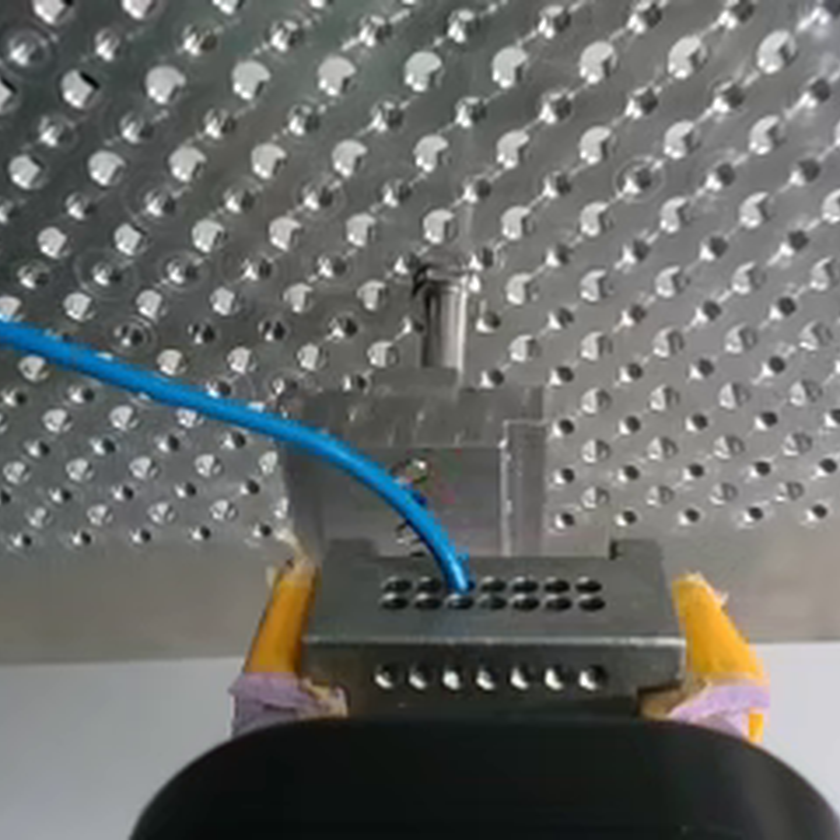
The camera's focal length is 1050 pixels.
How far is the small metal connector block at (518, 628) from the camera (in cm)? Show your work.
Physical span ≈ 4.4 cm
Edges: (309, 628), (677, 628)
Span in pixels = 677 − 309 = 368 px
Distance = focal length × physical span / span in pixels = 1050 × 4.4 / 368 = 12.6 cm
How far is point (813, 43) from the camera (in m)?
0.237
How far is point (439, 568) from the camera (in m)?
0.134
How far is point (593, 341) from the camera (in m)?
0.294
